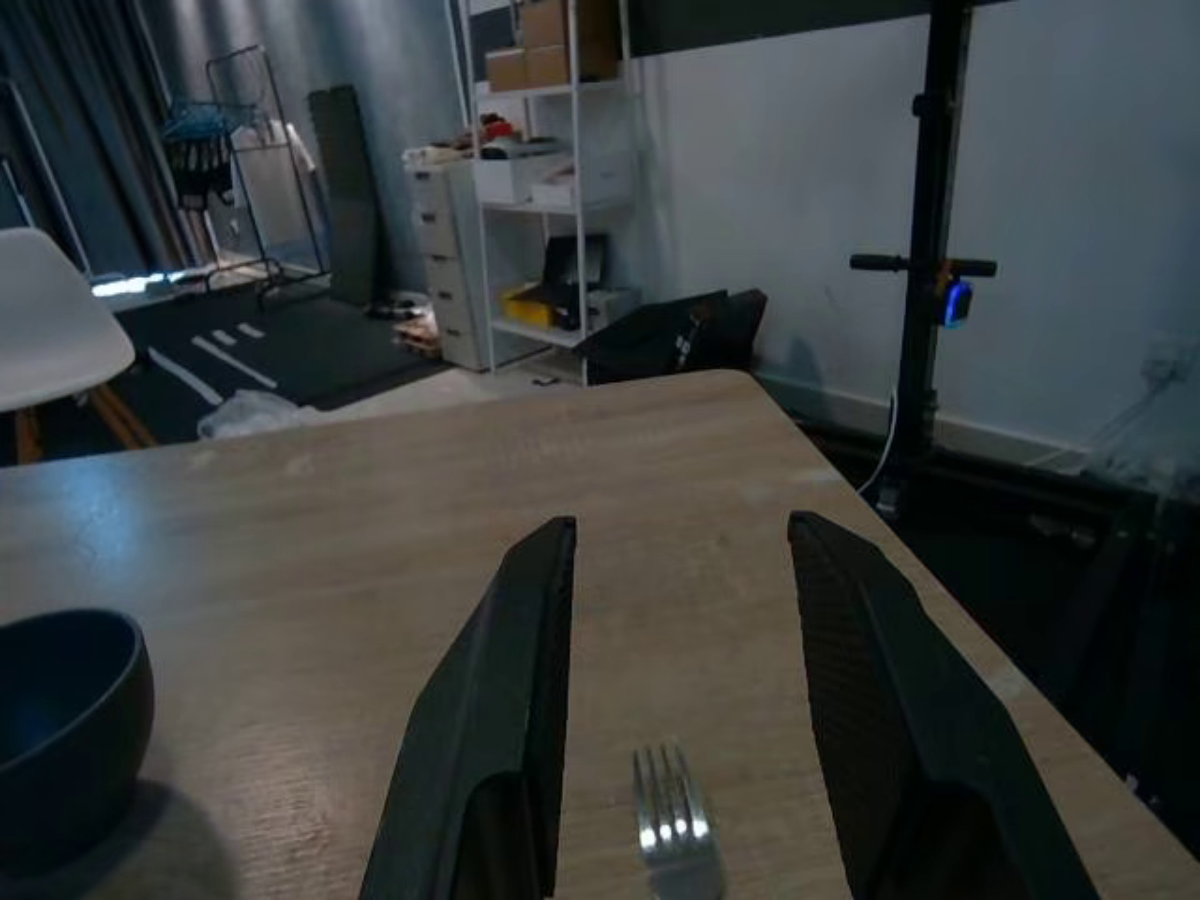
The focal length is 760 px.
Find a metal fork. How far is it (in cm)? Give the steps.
Location: (677, 839)
Opposite edges: (639, 831), (707, 818)
Size in pixels = √((707 − 639)² + (831 − 818)²) = 69 px
True size ≈ 2.4 cm
Distance = focal length × true size ÷ size in pixels = 760 × 2.4 ÷ 69 = 26.4 cm
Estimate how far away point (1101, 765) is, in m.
0.274
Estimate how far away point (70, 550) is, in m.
0.489
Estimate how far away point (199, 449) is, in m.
0.615
